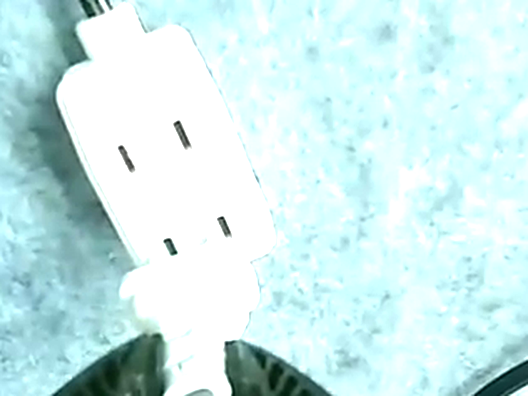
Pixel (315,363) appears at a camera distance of 18.6 centimeters.
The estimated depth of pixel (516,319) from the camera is 18.4 centimeters.
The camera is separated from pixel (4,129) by 16.2 centimeters.
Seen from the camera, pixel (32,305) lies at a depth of 17.7 centimeters.
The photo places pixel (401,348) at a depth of 18.6 centimeters.
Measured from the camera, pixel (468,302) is 18.2 centimeters away.
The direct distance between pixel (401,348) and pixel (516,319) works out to 2.9 centimeters.
